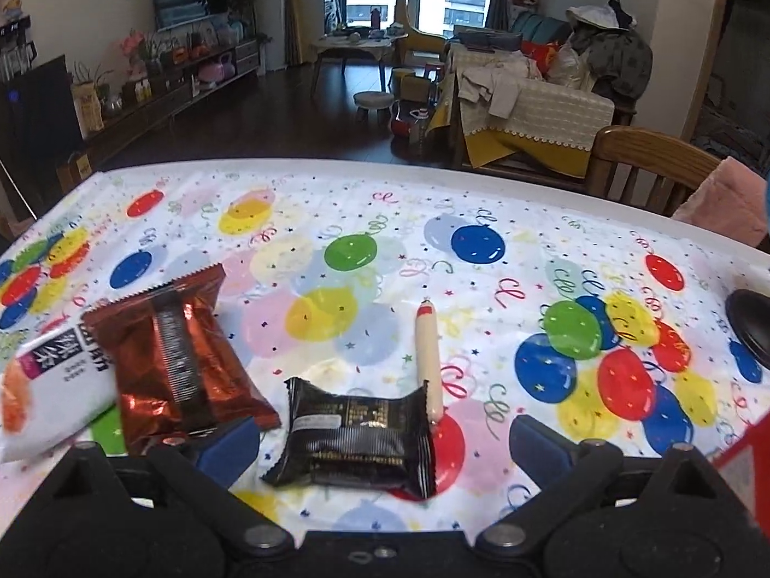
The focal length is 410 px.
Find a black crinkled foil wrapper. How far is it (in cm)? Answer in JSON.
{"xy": [357, 433], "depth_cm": 17.1}
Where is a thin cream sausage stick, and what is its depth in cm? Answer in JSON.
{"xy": [428, 356], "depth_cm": 22.6}
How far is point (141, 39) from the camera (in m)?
2.022
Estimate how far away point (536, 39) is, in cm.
228.9
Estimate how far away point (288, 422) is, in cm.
20.0
